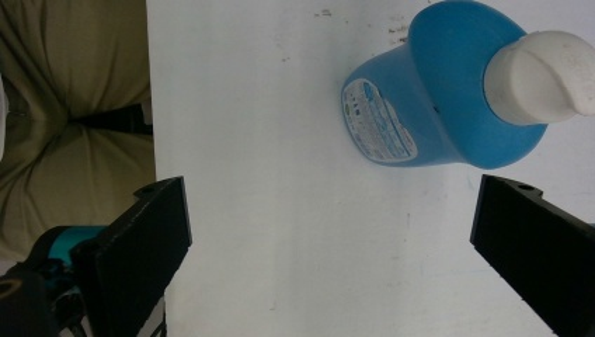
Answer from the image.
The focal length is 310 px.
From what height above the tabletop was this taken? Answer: ~28.6cm
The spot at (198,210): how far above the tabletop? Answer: ~0.0cm
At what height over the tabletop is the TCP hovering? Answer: ~17.6cm
